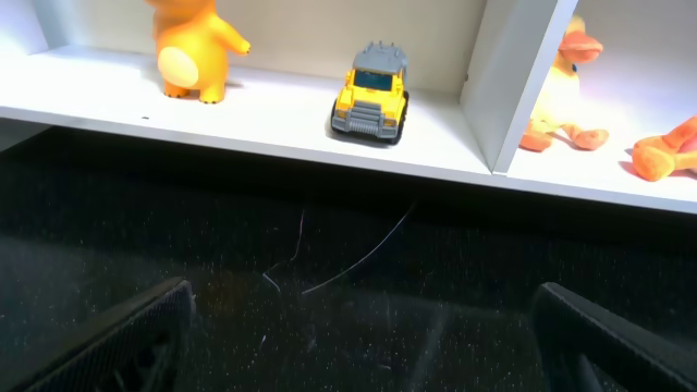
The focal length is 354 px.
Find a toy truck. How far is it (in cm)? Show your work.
Pixel: (370, 93)
Endpoints: (344, 83), (407, 98)
Apparent size = √((407 - 344)² + (98 - 83)²) = 65 px
Physical size ≈ 5.4 cm
Depth = focal length · physical size / apparent size = 354 · 5.4 / 65 = 29.4 cm
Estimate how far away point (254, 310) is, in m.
0.273
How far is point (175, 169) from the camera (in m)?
0.422
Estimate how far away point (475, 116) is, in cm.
36.4
